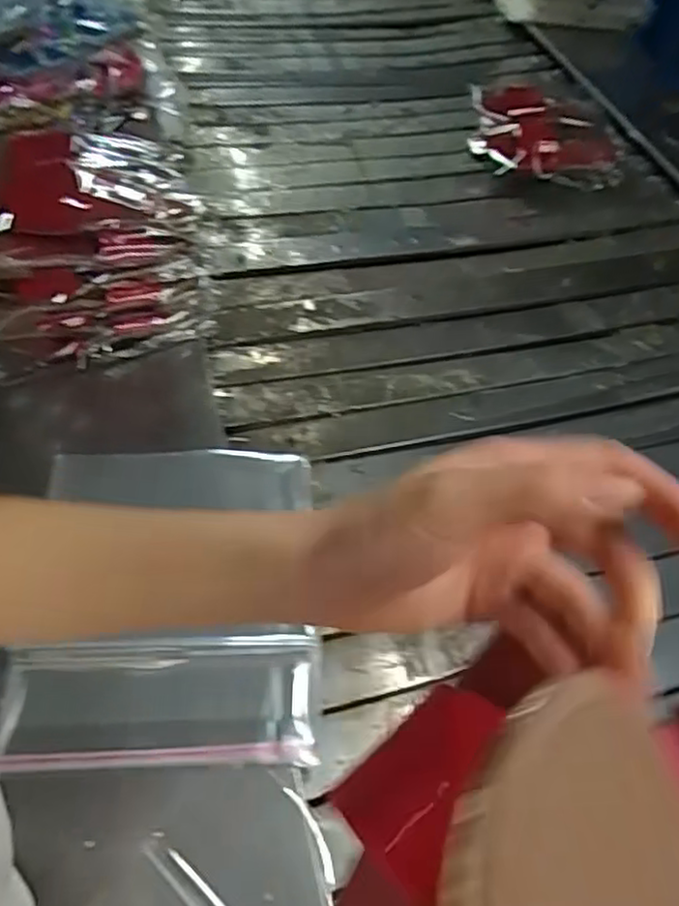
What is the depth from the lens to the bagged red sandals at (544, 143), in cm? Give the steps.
Edge pixels: (467, 138), (621, 163)
Real span parallel to the image plane ≈ 25.7 cm
Span in the image = √((621 - 467)² + (163 - 138)²) = 156 px
Focal length ≈ 680 px
Distance = focal length · real span / span in the image = 680 · 25.7 / 156 = 112.0 cm
